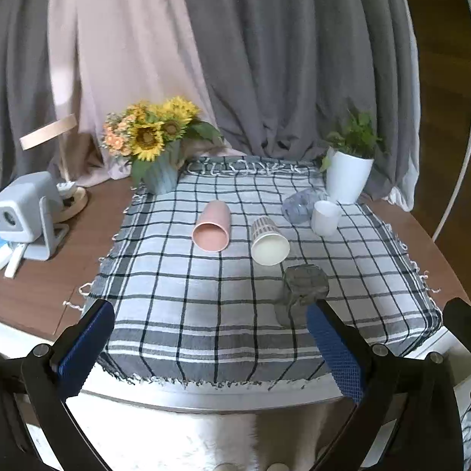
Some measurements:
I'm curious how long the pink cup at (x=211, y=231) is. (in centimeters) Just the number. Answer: 11
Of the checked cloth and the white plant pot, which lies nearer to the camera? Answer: checked cloth
